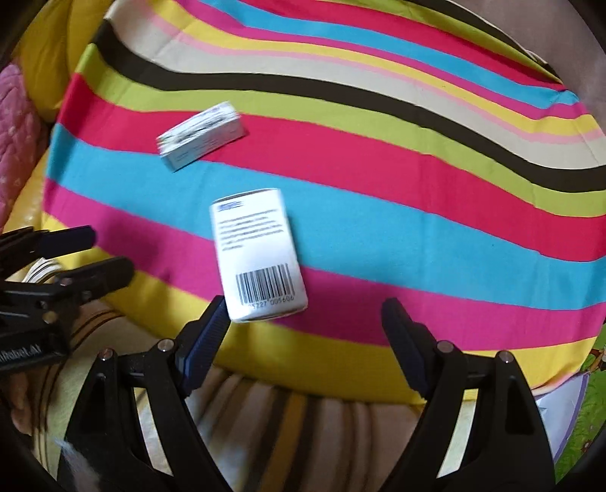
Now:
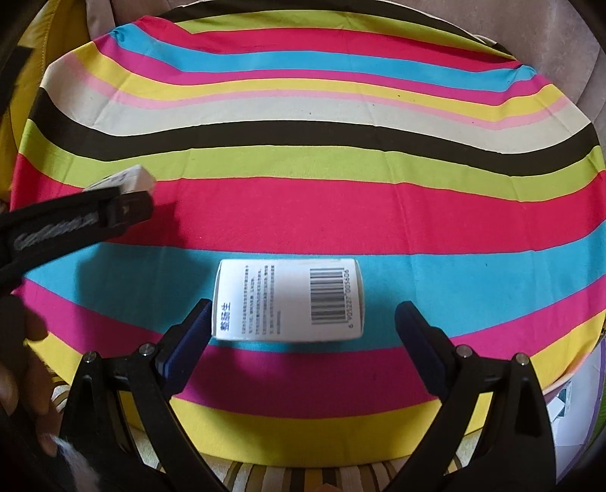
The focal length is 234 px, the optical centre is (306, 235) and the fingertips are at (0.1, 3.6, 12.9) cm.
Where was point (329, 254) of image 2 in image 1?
[355, 192]
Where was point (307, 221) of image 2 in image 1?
[343, 164]
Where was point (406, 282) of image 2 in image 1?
[417, 235]
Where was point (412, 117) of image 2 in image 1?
[453, 108]
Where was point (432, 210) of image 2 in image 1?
[453, 185]
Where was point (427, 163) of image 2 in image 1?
[457, 146]
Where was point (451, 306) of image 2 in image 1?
[453, 268]
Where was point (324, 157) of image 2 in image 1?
[367, 119]
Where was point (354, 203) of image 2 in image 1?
[385, 159]
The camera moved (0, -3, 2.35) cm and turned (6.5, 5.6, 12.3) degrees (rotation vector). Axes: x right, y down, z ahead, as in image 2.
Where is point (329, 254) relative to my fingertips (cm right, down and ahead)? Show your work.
In image 1: (355, 192)
Lens distortion: small
Corrected for the turn = (355, 192) rotated by (-6.5, -5.6, -12.3) degrees = (324, 212)
Parallax in y = 212 - 254 = -42 px
Pixels from centre = 212 - 235 = -23 px
Depth = (focal length · move down - pixels from centre · move ahead) / parallax = (234 · (-3) - (-23) · 2.35) / (-42) = (-702 - (-54.05)) / (-42) = -647.95 / (-42) = 15.4 cm
Right of the camera = (x - centre x) · depth / focal length = (329 - 306) · 15.4 / 234 = 1.5 cm
Down from the camera = (y - centre y) · depth / focal length = (254 - 235) · 15.4 / 234 = 1.3 cm
Offset = (right, down, depth) - fingertips = (1.5, 1.3, 15.4) - (0.1, 3.6, 12.9) = (1.4, -2.3, 2.5) cm
If I closed now, would that point be between the fingertips? no
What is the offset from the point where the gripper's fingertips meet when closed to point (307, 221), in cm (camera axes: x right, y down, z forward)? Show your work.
In image 1: (343, 164)
Lens distortion: too large to triangulate
Depth by eye ≈ 16.7 cm
Right of the camera = (x - centre x) · depth / focal length = (307 - 306) · 16.7 / 234 = 0.1 cm
Down from the camera = (y - centre y) · depth / focal length = (221 - 235) · 16.7 / 234 = -1.0 cm
Offset = (right, down, depth) - fingertips = (0.1, -1.0, 16.7) - (0.1, 3.6, 12.9) = (0.0, -4.6, 3.8) cm
If I closed now, would that point be between the fingertips? no
